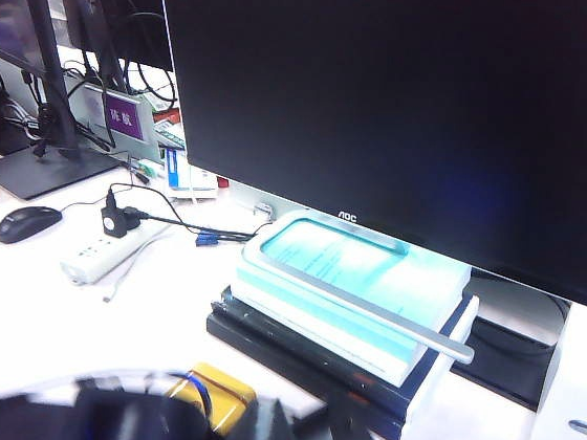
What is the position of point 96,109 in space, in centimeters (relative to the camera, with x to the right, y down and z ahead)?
(-44.2, -24.9, 109.6)

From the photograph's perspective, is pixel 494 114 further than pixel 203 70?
No

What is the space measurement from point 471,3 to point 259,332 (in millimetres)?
435

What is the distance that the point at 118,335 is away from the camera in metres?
0.67

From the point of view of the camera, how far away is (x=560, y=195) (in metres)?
0.40

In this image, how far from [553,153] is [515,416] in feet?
1.07

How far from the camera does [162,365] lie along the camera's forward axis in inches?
24.56

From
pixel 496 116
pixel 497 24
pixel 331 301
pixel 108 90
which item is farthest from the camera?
pixel 108 90

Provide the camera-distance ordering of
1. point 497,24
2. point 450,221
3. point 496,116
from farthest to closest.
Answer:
point 450,221, point 496,116, point 497,24

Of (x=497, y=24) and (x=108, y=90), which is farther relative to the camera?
(x=108, y=90)

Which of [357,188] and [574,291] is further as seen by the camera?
[357,188]

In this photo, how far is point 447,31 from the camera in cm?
39.1

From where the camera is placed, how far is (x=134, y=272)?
788mm

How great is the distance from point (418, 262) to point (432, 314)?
0.319ft

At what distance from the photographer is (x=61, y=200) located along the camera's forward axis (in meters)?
0.99

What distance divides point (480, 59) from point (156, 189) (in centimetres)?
78.1

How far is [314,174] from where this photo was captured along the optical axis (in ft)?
1.82

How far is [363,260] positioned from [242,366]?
20.9cm

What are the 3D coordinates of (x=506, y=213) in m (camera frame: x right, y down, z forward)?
(0.196, -0.006, 0.434)

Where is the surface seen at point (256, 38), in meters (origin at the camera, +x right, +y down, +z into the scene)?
(-0.040, -0.195, 0.516)

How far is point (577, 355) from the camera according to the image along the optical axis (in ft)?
1.50

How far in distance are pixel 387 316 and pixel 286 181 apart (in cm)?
20.2

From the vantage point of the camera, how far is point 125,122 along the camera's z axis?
1059 mm
